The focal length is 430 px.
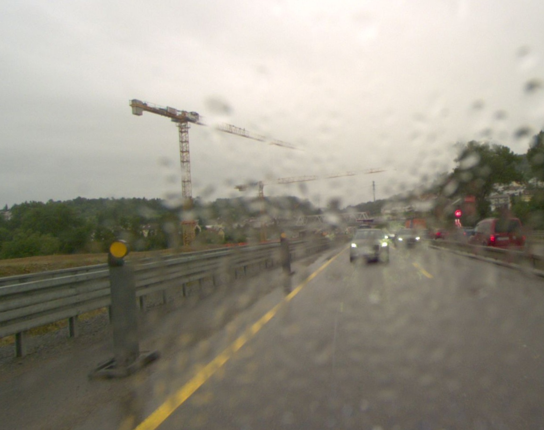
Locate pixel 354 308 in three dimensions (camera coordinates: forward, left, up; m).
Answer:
(8.45, -1.76, -1.91)

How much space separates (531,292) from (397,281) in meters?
3.96

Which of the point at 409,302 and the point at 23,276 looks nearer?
the point at 409,302

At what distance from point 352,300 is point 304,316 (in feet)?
5.32

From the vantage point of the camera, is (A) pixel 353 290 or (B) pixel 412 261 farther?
(B) pixel 412 261

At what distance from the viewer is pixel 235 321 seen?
26.9ft

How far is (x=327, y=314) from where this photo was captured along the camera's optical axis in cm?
815

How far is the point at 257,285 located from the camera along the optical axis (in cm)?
1316

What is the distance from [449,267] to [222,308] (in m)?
9.13

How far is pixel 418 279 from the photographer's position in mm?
12267

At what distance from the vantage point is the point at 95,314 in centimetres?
784

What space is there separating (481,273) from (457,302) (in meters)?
5.18

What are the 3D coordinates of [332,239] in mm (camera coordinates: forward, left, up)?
(41003, -6345, -2434)

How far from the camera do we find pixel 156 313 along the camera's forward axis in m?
9.93

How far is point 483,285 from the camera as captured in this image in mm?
10340

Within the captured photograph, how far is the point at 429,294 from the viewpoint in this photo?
954cm

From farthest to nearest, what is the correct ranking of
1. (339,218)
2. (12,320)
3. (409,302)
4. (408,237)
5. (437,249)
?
(339,218) → (408,237) → (437,249) → (409,302) → (12,320)

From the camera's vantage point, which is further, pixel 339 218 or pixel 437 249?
pixel 339 218

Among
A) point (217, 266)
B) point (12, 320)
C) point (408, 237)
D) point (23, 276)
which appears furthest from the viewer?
point (408, 237)

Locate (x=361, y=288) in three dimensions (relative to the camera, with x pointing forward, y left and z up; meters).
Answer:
(11.01, -2.49, -1.96)

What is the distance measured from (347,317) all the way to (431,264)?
1054 centimetres

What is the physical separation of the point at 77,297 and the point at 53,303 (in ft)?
1.65

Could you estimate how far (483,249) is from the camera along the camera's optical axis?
16.1 m
